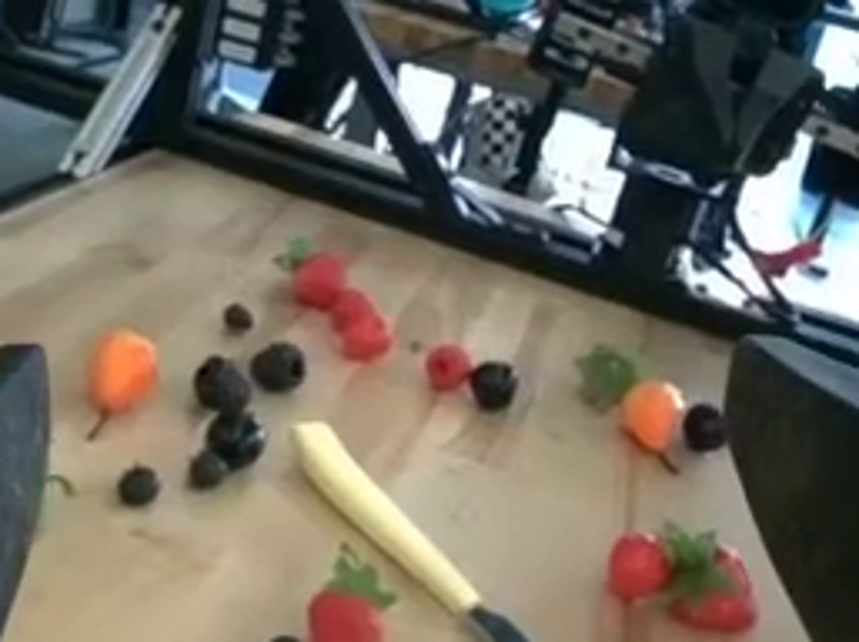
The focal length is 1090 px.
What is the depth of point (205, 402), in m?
0.481
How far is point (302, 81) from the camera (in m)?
0.842
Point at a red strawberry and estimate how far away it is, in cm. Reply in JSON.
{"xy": [713, 593], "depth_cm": 40.7}
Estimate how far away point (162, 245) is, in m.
0.644
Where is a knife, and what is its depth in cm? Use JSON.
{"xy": [335, 473], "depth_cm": 43.9}
